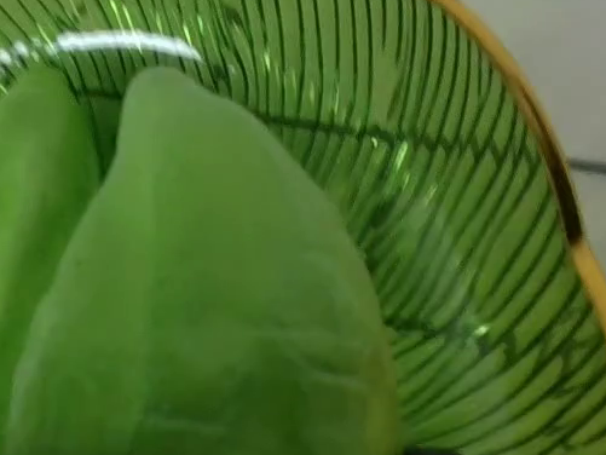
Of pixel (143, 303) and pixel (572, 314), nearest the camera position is pixel (143, 303).
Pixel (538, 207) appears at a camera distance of 0.200 m.
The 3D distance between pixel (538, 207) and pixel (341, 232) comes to 0.086 m.
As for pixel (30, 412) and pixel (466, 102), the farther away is pixel (466, 102).
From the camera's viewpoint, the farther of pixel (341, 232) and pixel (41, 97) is pixel (41, 97).
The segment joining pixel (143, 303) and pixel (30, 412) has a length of 0.015 m.
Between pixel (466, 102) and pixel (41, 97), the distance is 0.094 m.
